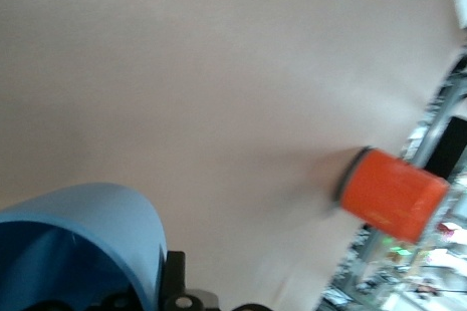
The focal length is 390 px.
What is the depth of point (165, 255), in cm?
17.2
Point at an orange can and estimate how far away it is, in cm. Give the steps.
Location: (394, 195)
Edge pixels: (374, 226), (406, 162)
Size in the image = sqrt((406 - 374)**2 + (226 - 162)**2) = 72 px
Physical size ~ 17.5 cm
Distance = focal length * physical size / size in the image = 390 * 17.5 / 72 = 94.8 cm
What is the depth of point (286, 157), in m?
0.673
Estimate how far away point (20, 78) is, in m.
0.272
